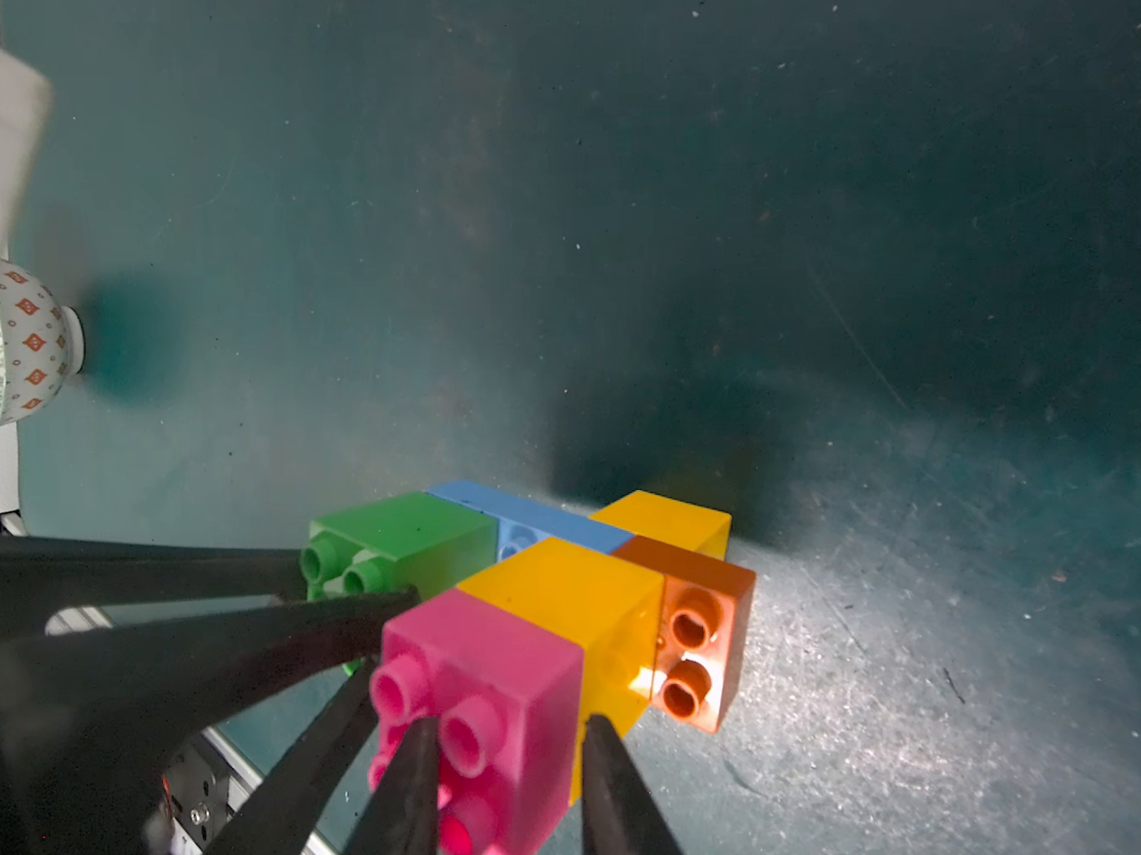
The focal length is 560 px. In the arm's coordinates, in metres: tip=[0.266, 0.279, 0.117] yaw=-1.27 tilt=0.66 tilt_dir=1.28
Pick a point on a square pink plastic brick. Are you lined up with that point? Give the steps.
Square pink plastic brick: at (476, 670)
Where the gripper would land, going straight down: (499, 754)
Gap right in the picture ≈ 0.000 m
Gap up in the picture ≈ 0.016 m
Picture right, in the arm's axes = (cos(yaw), sin(yaw)) = (cos(-1.27), sin(-1.27)) = (0.296, -0.955)
Picture up, in the arm's axes = (-sin(yaw), cos(yaw)) = (0.955, 0.296)
Move = gap right × picture right + gap up × picture up = 0.000 × (0.296, -0.955) + 0.016 × (0.955, 0.296) = (0.015, 0.005) m
Target = tip + move = (0.266, 0.279) + (0.015, 0.005) = (0.281, 0.284) m
Length of the move = √(0.015² + 0.005²) = 0.016 m
Lined up (within 0.02 m)? 0.016 < 0.02, so yes
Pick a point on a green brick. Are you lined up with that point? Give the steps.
Green brick: at (359, 555)
Where the gripper would land, going straight down: (499, 754)
Gap right in the picture ≈ -0.053 m
Gap up in the picture ≈ 0.017 m
Picture right, in the arm's axes = (cos(yaw), sin(yaw)) = (cos(-1.27), sin(-1.27)) = (0.296, -0.955)
Picture up, in the arm's axes = (-sin(yaw), cos(yaw)) = (0.955, 0.296)
Move = gap right × picture right + gap up × picture up = -0.053 × (0.296, -0.955) + 0.017 × (0.955, 0.296) = (0.001, 0.056) m
Target = tip + move = (0.266, 0.279) + (0.001, 0.056) = (0.267, 0.335) m
Length of the move = √(0.001² + 0.056²) = 0.056 m
Lined up (within 0.02 m)? 0.056 ≥ 0.02, so no
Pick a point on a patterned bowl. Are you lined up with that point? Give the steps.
Patterned bowl: at (19, 336)
Where the gripper would land, going straight down: (499, 754)
Gap right in the picture ≈ -0.429 m
Gap up in the picture ≈ 0.076 m
Picture right, in the arm's axes = (cos(yaw), sin(yaw)) = (cos(-1.27), sin(-1.27)) = (0.296, -0.955)
Picture up, in the arm's axes = (-sin(yaw), cos(yaw)) = (0.955, 0.296)
Move = gap right × picture right + gap up × picture up = -0.429 × (0.296, -0.955) + 0.076 × (0.955, 0.296) = (-0.054, 0.432) m
Target = tip + move = (0.266, 0.279) + (-0.054, 0.432) = (0.212, 0.711) m
Length of the move = √((-0.054)² + 0.432²) = 0.435 m
Lined up (within 0.02 m)? 0.435 ≥ 0.02, so no
